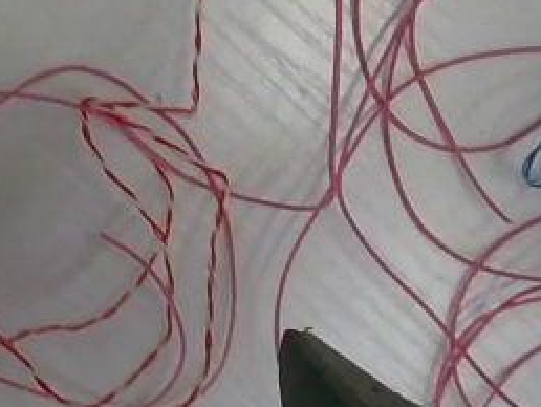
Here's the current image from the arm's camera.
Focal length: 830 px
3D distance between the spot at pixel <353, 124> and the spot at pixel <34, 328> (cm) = 9.7
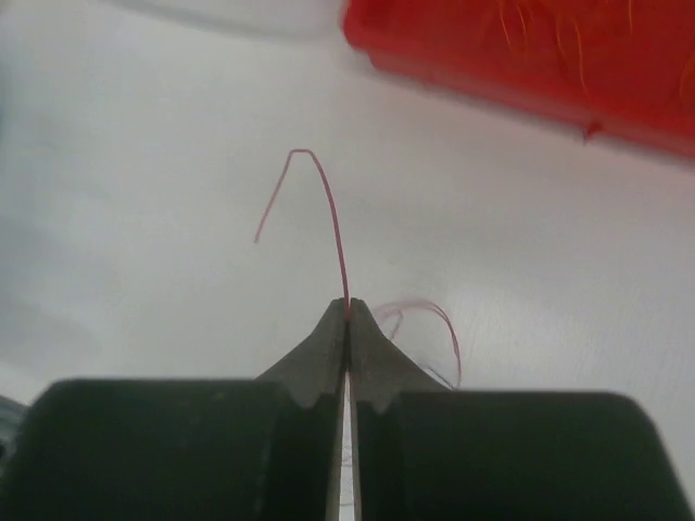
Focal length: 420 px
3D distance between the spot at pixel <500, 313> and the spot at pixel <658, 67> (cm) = 24.7
